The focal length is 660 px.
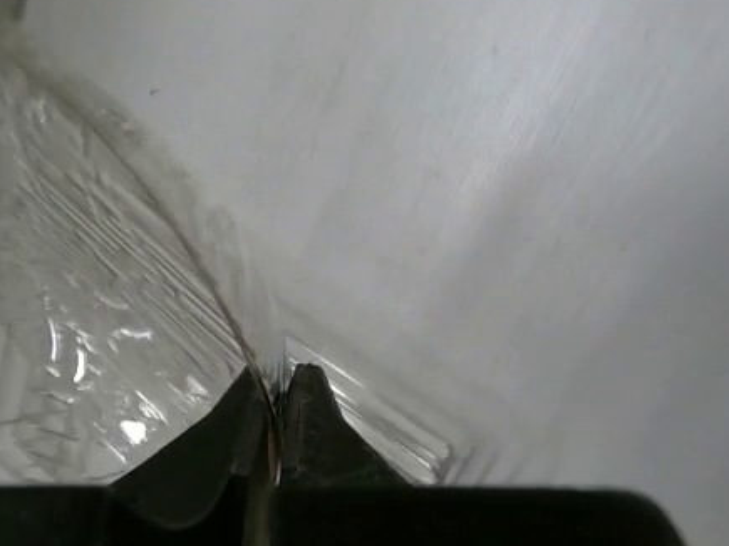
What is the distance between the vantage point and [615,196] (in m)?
0.375

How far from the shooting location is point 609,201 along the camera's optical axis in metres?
0.377

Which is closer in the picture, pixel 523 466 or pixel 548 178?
pixel 548 178

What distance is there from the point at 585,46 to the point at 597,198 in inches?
3.25

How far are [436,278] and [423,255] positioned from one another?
17 millimetres

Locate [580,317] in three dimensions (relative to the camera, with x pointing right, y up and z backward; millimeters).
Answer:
(125, -26, -392)

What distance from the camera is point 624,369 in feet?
1.265

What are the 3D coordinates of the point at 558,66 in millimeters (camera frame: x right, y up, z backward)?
(107, 114, -379)

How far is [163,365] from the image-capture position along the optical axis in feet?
1.760

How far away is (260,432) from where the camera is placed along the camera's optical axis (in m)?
0.097

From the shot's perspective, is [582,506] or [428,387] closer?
[582,506]

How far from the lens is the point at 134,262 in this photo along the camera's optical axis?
52.8 cm

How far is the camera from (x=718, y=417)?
14.48 inches

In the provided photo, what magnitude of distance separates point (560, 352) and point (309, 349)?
17.5cm

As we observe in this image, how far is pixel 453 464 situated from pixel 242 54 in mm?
319

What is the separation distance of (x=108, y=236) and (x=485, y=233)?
1.024 feet

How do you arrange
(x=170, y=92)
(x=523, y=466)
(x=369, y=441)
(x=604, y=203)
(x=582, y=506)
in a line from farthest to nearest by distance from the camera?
1. (x=170, y=92)
2. (x=369, y=441)
3. (x=523, y=466)
4. (x=604, y=203)
5. (x=582, y=506)

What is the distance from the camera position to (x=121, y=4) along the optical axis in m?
0.506

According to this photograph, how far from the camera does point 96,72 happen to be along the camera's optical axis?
528 mm

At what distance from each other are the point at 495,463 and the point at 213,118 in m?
0.313

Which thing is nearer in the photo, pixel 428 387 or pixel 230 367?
pixel 428 387

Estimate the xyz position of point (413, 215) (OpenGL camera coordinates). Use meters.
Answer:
(0.030, 0.037, -0.428)

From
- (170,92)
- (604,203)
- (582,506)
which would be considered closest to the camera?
(582,506)
